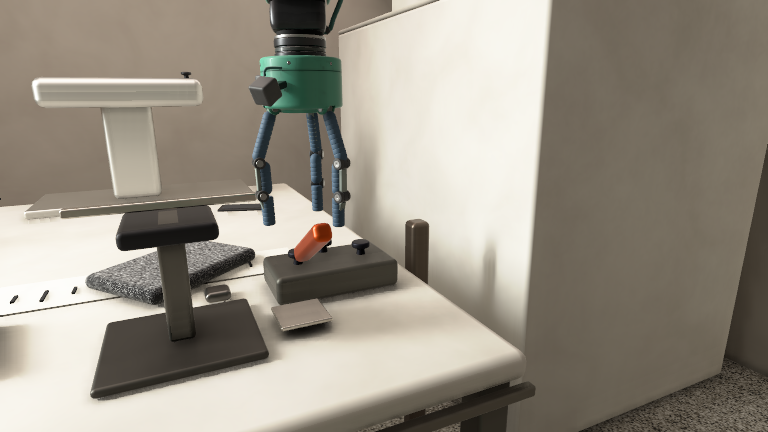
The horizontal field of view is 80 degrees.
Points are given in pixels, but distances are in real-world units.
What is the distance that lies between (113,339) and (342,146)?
1.693 ft

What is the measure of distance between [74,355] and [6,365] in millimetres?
90

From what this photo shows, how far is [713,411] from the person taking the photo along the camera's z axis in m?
1.697

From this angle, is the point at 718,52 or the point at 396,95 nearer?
the point at 718,52

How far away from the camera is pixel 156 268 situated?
0.998m

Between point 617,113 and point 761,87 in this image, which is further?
point 761,87

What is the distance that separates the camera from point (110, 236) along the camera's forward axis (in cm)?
134.7

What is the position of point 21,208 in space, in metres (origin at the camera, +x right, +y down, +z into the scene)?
(-1.334, -0.028, 1.692)

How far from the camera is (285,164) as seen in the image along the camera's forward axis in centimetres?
311.0

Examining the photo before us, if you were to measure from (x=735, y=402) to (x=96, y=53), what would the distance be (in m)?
3.418

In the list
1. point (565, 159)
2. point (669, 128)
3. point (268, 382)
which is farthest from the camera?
point (669, 128)

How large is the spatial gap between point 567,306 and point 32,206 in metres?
1.817

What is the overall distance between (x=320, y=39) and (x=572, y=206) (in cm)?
100.8

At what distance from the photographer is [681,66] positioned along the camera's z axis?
138.3cm

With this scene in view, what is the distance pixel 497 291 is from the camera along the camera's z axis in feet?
4.747

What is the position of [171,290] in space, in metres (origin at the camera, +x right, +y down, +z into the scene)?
(-0.330, 0.116, 0.714)

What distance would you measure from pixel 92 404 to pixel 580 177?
1232 mm

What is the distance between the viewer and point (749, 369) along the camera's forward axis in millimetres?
1954

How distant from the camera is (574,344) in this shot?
57.87 inches

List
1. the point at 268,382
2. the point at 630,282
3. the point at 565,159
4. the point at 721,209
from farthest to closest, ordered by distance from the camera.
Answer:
the point at 721,209
the point at 630,282
the point at 565,159
the point at 268,382

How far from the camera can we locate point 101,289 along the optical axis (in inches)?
37.24

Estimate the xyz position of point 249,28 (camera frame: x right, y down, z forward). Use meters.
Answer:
(-0.826, -1.152, 2.824)
